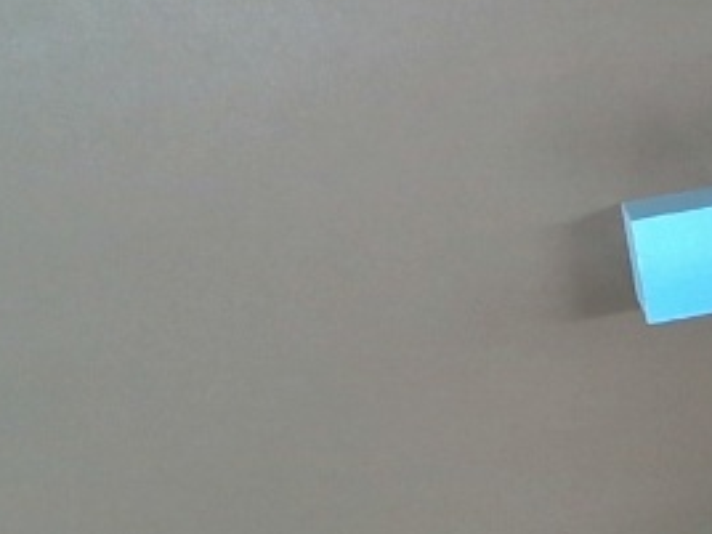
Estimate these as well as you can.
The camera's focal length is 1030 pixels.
From where the picture was taken, point (280,442) is about 663 mm away.
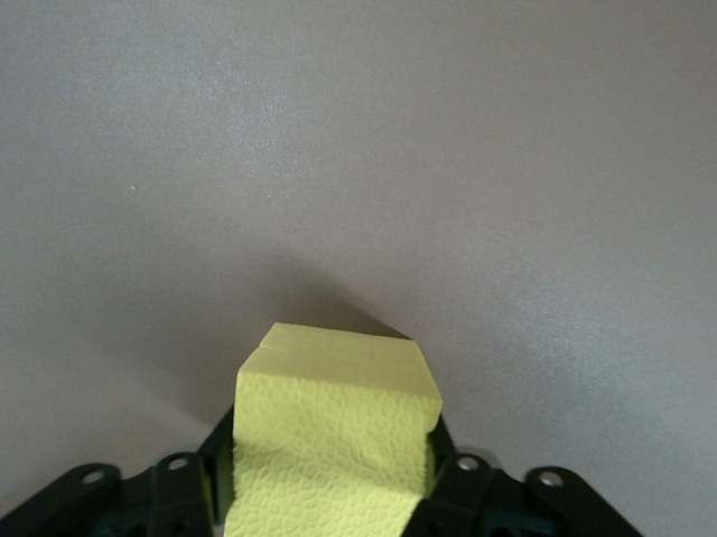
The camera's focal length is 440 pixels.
From where the picture was taken, point (660,213) is about 184 mm away.
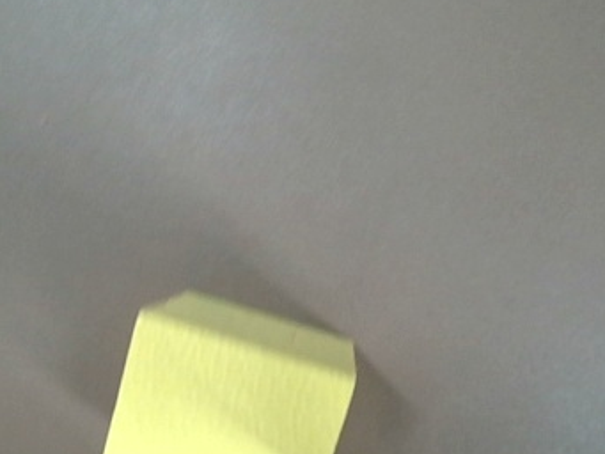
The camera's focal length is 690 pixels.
From where the picture was taken, point (114,346) is about 244 mm away.
